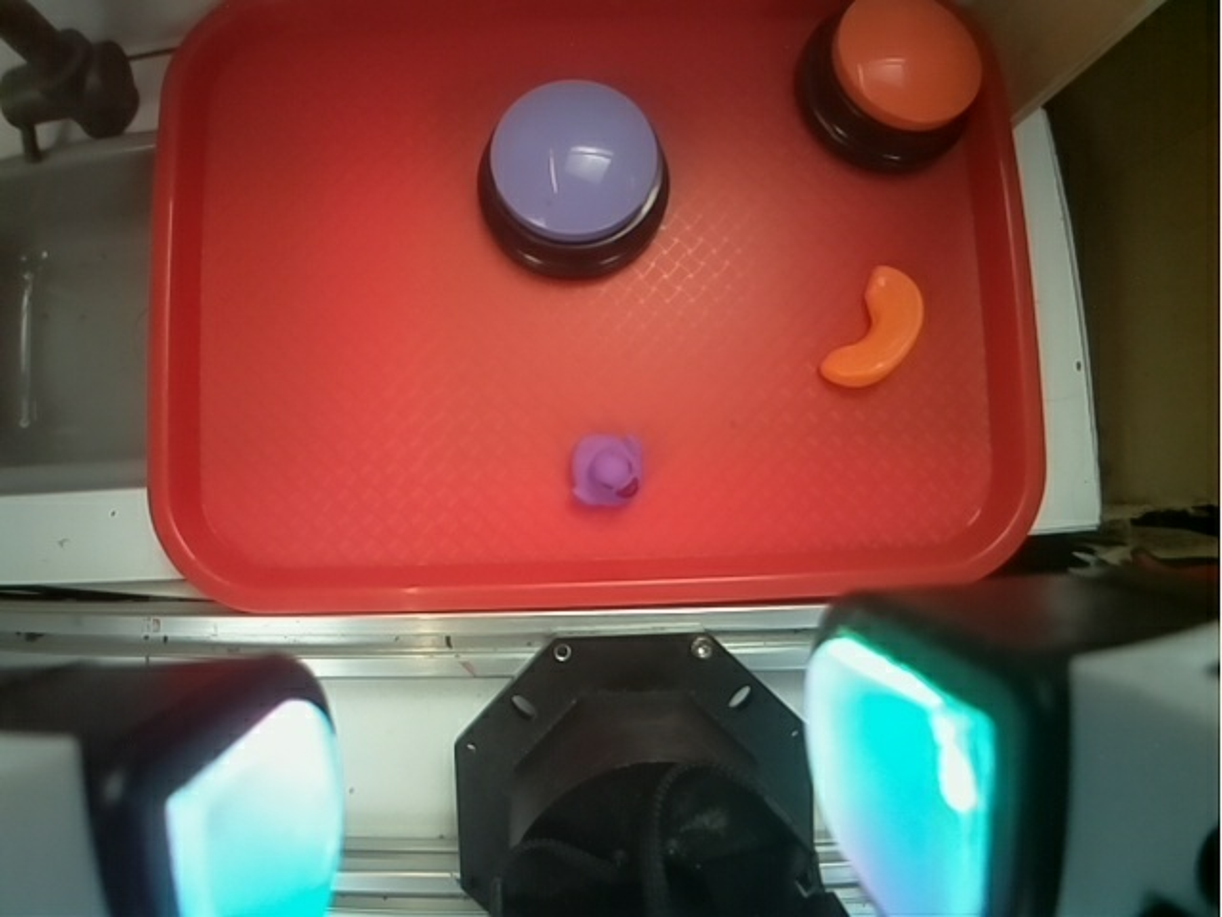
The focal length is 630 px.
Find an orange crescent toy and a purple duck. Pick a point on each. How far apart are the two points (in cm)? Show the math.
Orange crescent toy: at (877, 331), depth ~ 28.1 cm
Purple duck: at (608, 472), depth ~ 27.0 cm
Difference across the image ~ 13.8 cm
Depth difference = 28.1 - 27.0 = 1.1 cm
Straight-line distance = sqrt(difference across the image**2 + depth difference**2) = sqrt(13.8**2 + 1.1**2) = 13.8 cm
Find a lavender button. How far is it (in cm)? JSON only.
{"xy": [575, 161], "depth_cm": 25.9}
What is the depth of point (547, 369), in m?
0.290
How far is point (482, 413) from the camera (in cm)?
28.9
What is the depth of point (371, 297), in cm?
29.1
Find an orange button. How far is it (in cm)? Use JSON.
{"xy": [907, 63], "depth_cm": 26.3}
